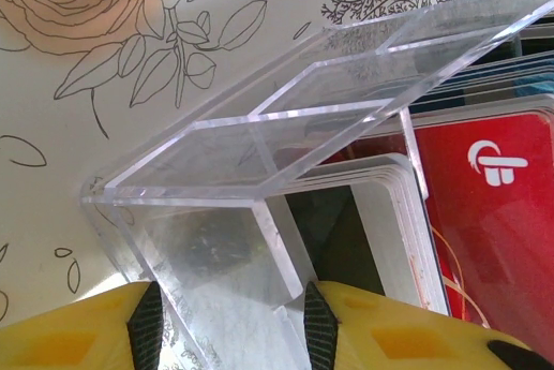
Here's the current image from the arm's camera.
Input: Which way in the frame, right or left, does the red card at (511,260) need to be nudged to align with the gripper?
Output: Left
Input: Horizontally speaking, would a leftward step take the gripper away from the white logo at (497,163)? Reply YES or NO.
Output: YES
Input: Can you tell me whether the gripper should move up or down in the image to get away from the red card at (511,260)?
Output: Down
